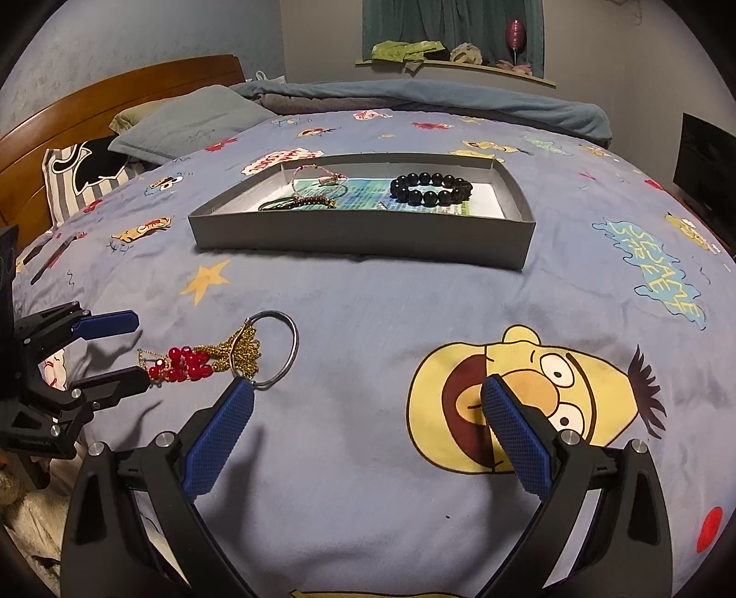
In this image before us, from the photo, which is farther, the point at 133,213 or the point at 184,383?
the point at 133,213

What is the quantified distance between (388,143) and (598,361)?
54.3 cm

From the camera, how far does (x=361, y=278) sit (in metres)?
0.183

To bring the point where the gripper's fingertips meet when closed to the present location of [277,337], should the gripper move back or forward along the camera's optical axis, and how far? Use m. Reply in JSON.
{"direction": "forward", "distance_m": 0.033}

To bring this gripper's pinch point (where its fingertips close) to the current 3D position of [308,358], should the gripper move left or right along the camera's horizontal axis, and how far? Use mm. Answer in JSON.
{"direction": "left", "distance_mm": 31}

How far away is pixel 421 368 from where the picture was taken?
13.4 centimetres

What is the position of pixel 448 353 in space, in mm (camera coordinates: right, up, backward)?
(43, -26, -138)

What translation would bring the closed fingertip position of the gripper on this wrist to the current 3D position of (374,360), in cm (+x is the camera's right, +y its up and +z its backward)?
(0.4, 0.7, -1.3)

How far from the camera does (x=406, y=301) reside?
0.537 ft

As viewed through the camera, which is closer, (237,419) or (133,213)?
(237,419)

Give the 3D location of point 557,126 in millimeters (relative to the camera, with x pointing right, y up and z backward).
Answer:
(789, 713, -783)

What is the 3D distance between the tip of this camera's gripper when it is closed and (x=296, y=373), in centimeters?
4.1

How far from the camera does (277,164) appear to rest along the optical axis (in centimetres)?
35.4

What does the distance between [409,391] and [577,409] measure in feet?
0.291

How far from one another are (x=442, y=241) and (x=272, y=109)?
138.5cm

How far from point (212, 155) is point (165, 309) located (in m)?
0.615

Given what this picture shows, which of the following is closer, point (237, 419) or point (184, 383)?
point (237, 419)

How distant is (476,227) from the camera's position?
16.2 cm

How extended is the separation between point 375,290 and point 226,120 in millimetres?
1141

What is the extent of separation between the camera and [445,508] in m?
0.089

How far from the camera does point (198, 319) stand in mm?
183

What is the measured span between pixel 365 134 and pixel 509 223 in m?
0.604

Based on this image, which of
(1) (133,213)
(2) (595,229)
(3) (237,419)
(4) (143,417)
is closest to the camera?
(3) (237,419)

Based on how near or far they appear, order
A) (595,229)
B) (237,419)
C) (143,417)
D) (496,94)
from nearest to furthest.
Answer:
(237,419) < (143,417) < (595,229) < (496,94)

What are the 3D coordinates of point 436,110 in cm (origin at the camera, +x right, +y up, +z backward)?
(30.4, 80.6, -96.8)

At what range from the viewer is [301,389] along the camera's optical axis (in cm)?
14.0

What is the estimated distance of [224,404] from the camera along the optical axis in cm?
8.7
